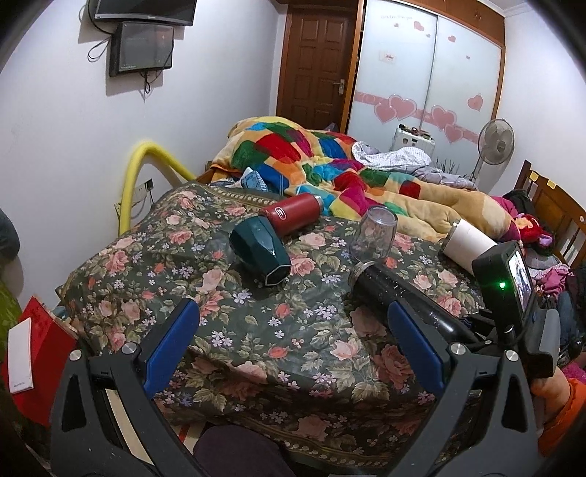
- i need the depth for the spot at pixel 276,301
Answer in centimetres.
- About 30.4 centimetres.
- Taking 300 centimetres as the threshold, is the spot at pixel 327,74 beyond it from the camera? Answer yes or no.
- No.
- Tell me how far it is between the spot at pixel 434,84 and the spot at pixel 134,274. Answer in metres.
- About 2.470 metres.
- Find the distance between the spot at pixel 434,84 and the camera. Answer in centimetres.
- About 144.2 centimetres.
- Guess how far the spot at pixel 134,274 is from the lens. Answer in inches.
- About 13.5 inches.
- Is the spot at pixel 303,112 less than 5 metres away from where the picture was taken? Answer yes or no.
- Yes.
